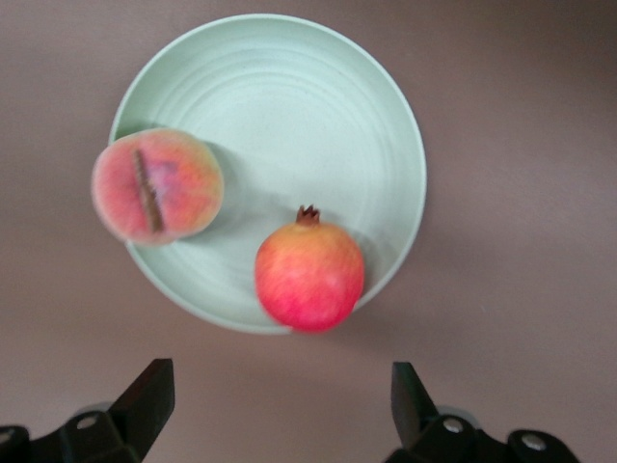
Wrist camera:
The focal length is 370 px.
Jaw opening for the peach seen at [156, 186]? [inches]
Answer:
Probably around 3.1 inches.
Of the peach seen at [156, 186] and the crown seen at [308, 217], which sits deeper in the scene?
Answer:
The farther one is the crown.
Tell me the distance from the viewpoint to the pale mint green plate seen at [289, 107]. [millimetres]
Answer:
Looks like 276 millimetres.
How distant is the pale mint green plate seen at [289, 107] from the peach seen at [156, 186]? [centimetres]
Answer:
About 11.4 centimetres apart.
